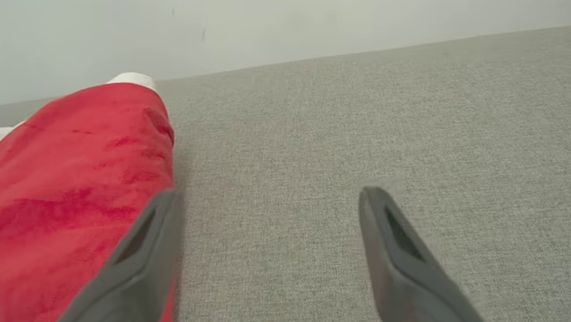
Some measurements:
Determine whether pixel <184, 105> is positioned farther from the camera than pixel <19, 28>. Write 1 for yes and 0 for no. 0
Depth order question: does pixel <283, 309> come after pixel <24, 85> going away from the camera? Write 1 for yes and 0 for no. 0
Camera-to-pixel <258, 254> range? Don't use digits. Twenty-three centimetres.
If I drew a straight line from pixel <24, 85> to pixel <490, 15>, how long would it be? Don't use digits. Sixty-eight centimetres.
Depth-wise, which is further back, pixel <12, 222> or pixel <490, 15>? Pixel <490, 15>.
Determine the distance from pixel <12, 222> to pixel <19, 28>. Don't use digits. Fifty-three centimetres.
